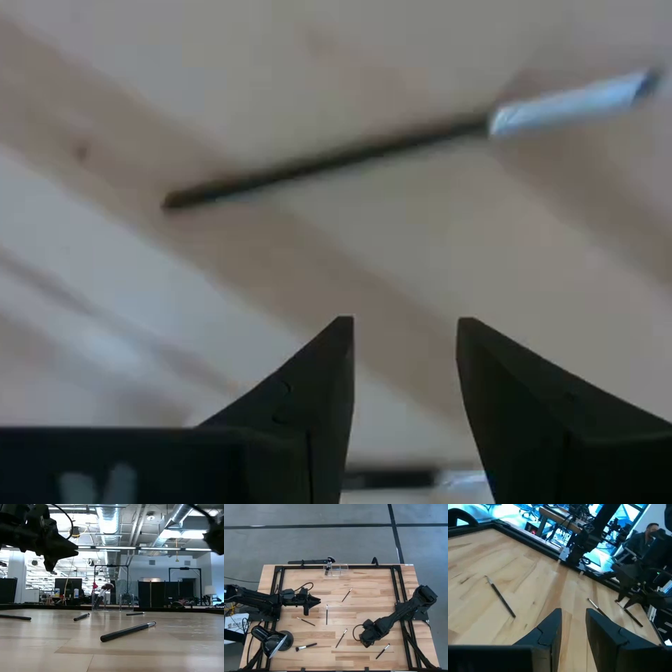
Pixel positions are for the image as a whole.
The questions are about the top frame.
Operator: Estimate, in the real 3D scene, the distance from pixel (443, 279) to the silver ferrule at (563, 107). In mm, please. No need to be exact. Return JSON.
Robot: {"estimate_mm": 65}
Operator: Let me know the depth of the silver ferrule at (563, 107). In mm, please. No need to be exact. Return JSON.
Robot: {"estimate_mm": 127}
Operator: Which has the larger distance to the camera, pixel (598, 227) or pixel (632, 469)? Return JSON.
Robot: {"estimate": "pixel (598, 227)"}
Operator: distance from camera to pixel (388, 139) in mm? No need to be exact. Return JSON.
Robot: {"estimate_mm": 136}
